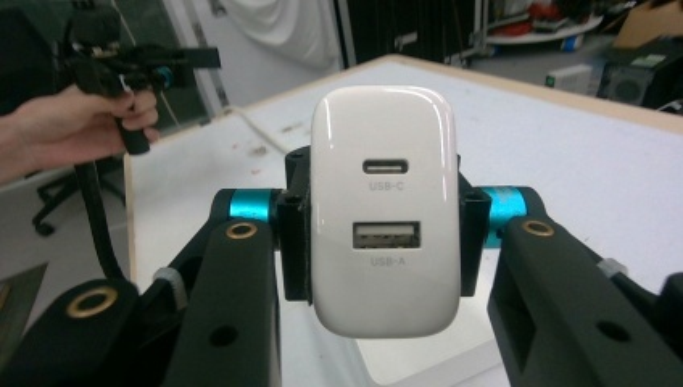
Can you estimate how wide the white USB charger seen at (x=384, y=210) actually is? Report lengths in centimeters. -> about 3.4 centimetres
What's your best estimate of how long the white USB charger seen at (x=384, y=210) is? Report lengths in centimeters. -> about 5.9 centimetres
